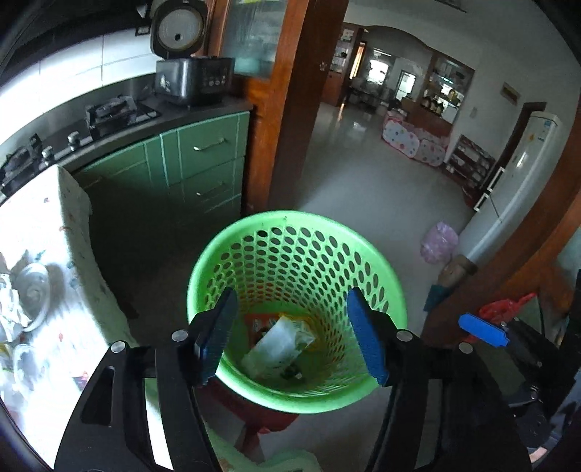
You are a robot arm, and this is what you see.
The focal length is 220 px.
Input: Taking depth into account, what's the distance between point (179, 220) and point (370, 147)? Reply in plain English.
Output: Looks like 9.2 feet.
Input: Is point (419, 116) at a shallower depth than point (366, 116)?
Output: Yep
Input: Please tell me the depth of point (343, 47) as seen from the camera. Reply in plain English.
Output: I'd say 11.8 feet.
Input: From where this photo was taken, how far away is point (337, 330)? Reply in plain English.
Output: It's about 1.3 feet away.
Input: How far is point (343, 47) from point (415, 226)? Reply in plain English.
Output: Close to 14.6 feet.
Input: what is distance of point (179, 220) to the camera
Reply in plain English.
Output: 2.8 feet.
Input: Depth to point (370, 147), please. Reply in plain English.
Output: The depth is 9.4 feet.
